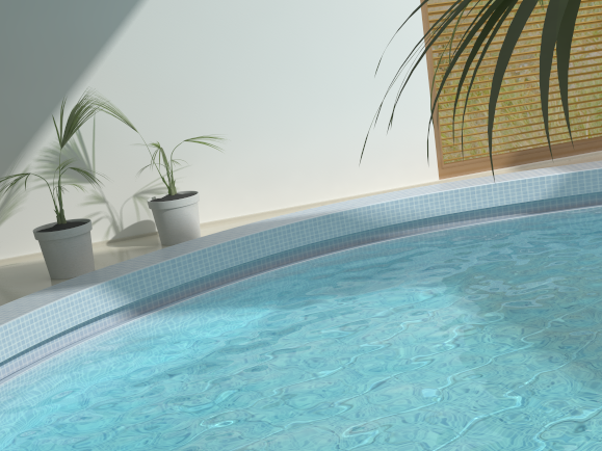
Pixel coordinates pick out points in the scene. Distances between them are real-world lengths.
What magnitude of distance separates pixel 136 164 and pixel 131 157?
0.24ft

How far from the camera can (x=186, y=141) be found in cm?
795

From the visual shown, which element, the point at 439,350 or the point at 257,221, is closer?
the point at 439,350

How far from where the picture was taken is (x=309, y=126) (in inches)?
321

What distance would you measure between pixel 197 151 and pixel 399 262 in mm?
2118

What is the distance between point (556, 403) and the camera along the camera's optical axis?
13.5 feet

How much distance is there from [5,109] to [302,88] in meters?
2.41

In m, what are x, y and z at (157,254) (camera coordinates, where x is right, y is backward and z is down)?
(-1.05, -6.88, 0.21)

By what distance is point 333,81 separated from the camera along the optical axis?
8.14 m

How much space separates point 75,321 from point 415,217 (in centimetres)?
299

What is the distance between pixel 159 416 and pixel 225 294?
2130 millimetres

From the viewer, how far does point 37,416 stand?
196 inches

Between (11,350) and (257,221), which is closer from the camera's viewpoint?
(11,350)

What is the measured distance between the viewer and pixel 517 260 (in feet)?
21.5

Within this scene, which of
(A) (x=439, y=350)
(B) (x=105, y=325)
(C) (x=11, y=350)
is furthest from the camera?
(B) (x=105, y=325)

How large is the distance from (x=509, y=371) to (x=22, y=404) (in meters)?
2.67

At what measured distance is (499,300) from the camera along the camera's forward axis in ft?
18.7

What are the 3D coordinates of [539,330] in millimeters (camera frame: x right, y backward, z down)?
(1340, -5086, 593)

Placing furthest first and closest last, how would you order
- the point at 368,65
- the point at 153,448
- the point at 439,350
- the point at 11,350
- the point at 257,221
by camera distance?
the point at 368,65 > the point at 257,221 > the point at 11,350 > the point at 439,350 > the point at 153,448

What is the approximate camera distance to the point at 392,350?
5.13 m

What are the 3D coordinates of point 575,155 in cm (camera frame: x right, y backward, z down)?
(271, -897, -70)

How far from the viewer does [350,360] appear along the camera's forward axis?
5.09 metres

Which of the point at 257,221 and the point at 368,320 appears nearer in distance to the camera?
the point at 368,320
